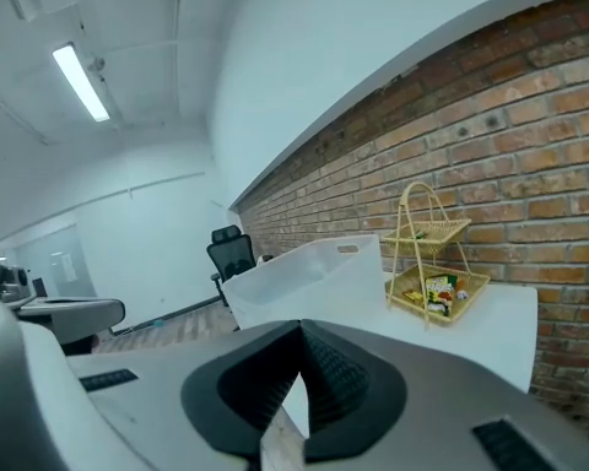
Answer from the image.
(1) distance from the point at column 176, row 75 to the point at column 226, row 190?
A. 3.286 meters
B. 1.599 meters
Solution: B.
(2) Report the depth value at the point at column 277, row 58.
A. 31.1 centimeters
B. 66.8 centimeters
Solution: B.
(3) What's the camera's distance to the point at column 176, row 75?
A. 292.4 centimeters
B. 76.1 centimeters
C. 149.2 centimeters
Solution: C.
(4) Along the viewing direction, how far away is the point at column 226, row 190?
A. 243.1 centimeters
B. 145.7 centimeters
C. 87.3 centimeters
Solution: A.
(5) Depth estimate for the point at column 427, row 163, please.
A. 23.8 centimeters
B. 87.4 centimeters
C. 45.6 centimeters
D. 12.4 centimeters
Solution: C.
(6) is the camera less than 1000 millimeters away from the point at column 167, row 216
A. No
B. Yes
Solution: A.
